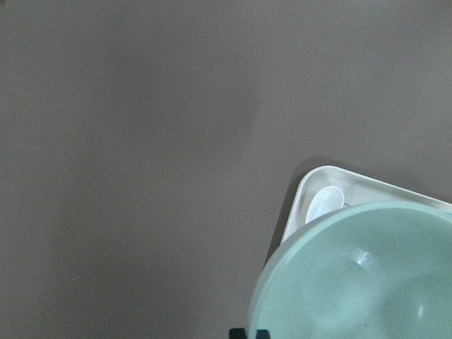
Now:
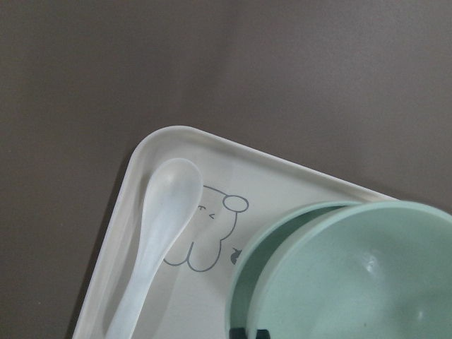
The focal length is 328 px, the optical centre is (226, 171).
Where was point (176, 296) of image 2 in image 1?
hidden
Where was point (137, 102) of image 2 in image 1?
[298, 151]
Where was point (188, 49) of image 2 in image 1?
[328, 117]
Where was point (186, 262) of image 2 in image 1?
hidden
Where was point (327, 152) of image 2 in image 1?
[410, 177]
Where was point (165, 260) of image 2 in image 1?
hidden
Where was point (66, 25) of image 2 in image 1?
[258, 106]
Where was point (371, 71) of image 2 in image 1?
[436, 126]
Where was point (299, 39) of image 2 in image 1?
[393, 108]
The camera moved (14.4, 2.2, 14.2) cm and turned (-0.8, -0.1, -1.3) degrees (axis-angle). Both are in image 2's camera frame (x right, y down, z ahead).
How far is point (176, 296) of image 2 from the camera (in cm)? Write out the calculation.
In image 1: hidden, so can't triangulate
Estimated depth: about 24.1 cm
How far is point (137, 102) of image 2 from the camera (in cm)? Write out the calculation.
In image 1: (298, 151)
Lens distortion: small
Corrected for the turn = (298, 151) rotated by (0.8, 0.1, 1.3) degrees = (299, 148)
Parallax in x = 299 - 137 = 162 px
Pixels from centre = 299 - 226 = 73 px
Depth = (focal length * move right - pixels from centre * move ahead) / parallax = (328 * 14.4 - 73 * 14.2) / 162 = (4723.2 - 1036.6) / 162 = 3686.6 / 162 = 22.8 cm
